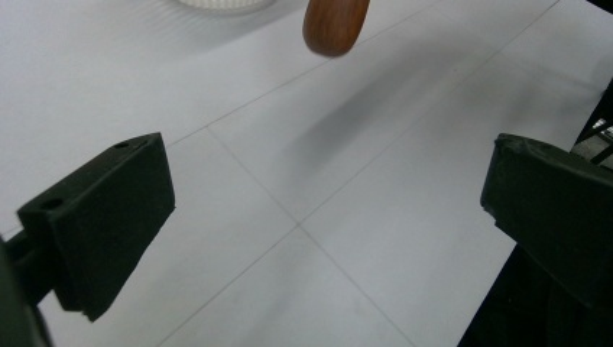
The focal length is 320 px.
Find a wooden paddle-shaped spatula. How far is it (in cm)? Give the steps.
Position in the image: (334, 18)
Edge pixels: (304, 28), (360, 28)
Span in the image = 360 - 304 = 56 px
Real span ≈ 3.0 cm
Depth = focal length * real span / span in the image = 320 * 3.0 / 56 = 17.1 cm
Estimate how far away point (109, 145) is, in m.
0.194
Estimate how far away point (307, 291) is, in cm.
17.2
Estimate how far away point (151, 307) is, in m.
0.153
